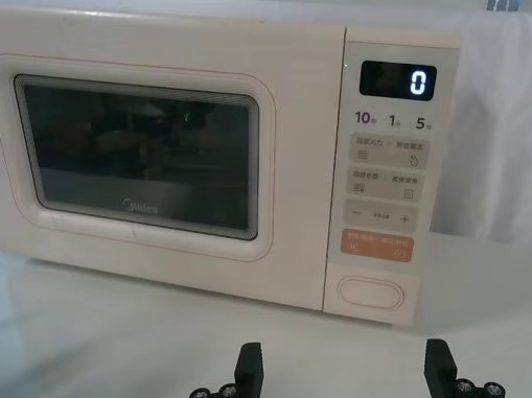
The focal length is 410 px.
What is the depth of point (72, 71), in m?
0.332
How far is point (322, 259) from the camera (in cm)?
35.3
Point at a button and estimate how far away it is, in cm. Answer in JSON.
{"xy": [363, 291], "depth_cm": 35.6}
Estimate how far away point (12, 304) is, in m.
0.370
